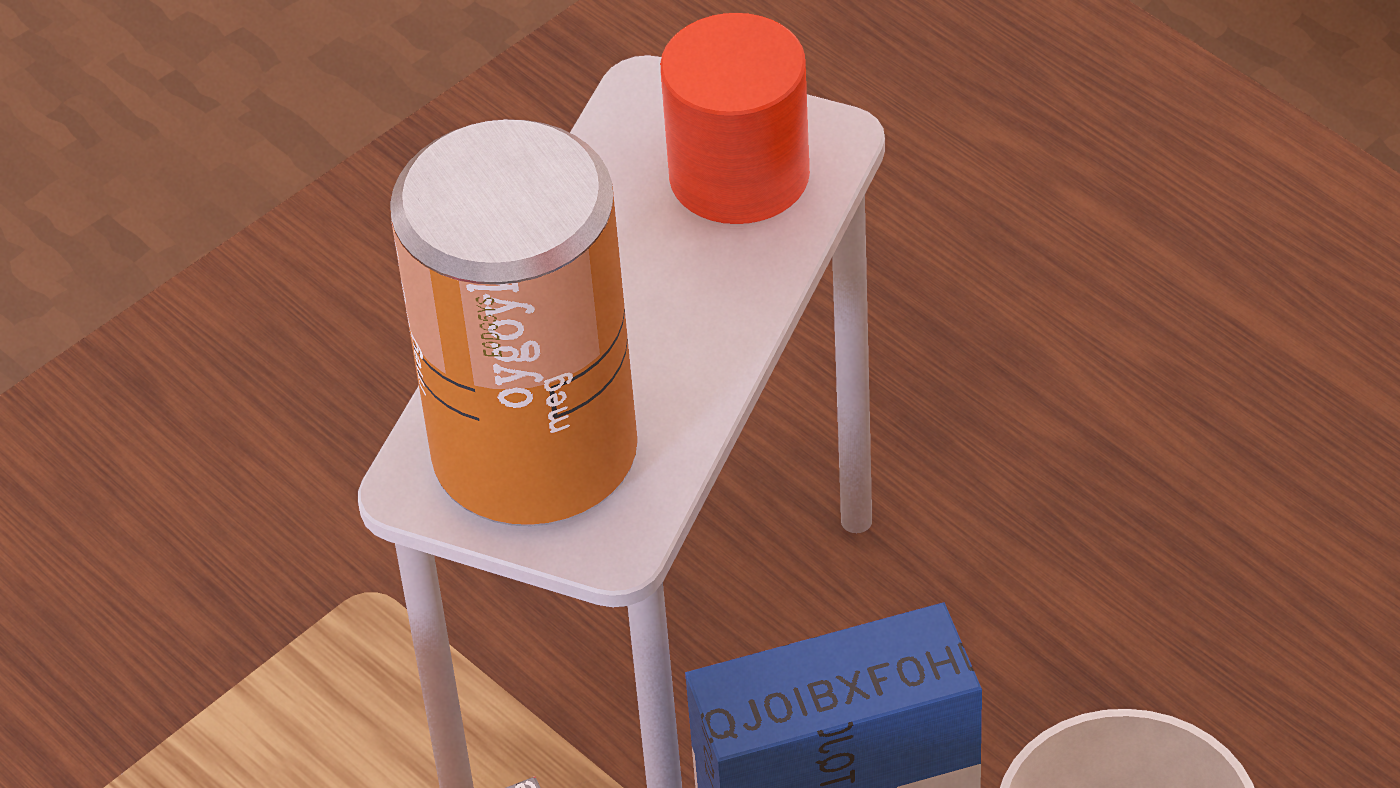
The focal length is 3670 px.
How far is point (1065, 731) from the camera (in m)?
1.247
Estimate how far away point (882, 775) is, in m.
1.157
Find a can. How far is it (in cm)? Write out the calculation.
Position in the image: (517, 320)
Edges: (410, 333), (624, 312)
Apparent span = √((624 - 410)² + (333 - 312)²) = 215 px
Actual span ≈ 6.5 cm
Depth = focal length × actual span / apparent span = 3670 × 6.5 / 215 = 111.0 cm
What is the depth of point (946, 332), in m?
1.467
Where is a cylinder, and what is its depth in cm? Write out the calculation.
Position in the image: (736, 117)
Edges: (730, 13), (739, 223)
Apparent span = √((739 - 730)² + (223 - 13)²) = 210 px
Actual span ≈ 7.0 cm
Depth = focal length × actual span / apparent span = 3670 × 7.0 / 210 = 122.3 cm
